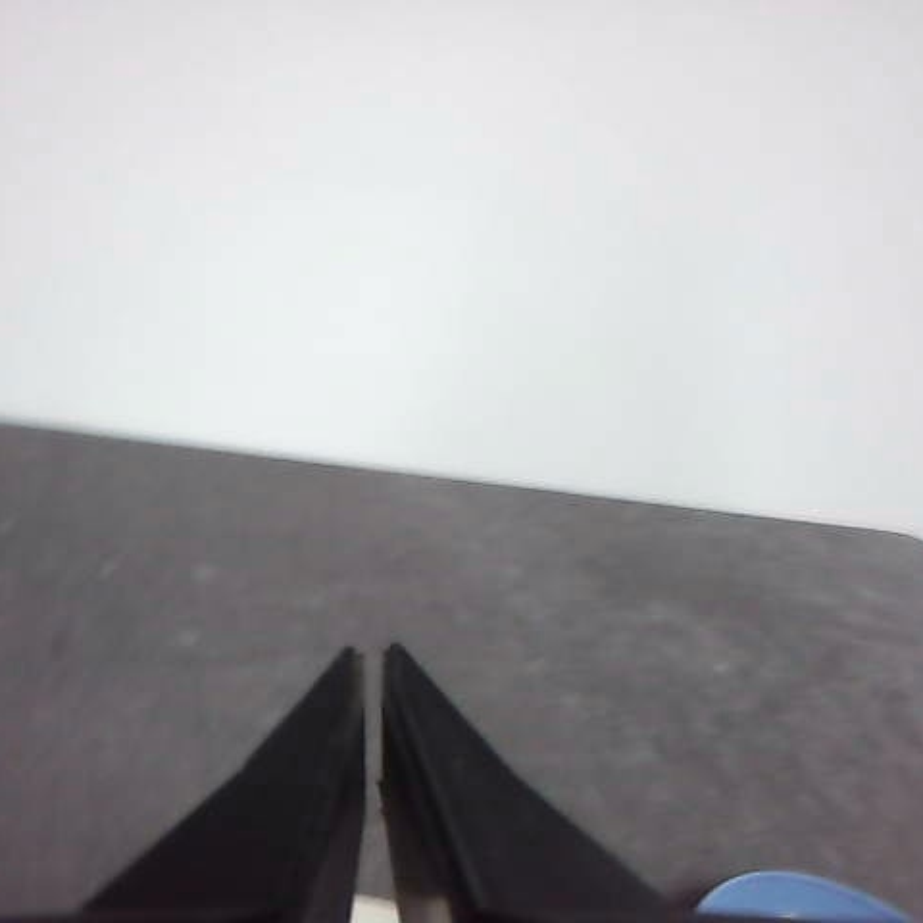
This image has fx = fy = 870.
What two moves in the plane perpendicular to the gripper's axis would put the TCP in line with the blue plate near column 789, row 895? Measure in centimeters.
It's 21.3 centimeters right and 29.6 centimeters down.
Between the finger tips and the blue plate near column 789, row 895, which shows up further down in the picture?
In the picture, the blue plate near column 789, row 895 appears further down.
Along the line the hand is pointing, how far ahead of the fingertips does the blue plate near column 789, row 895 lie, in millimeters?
About 240 millimeters along the axis.
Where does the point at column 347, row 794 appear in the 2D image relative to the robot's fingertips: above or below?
The point at column 347, row 794 appears below the robot's fingertips in the 2D image.
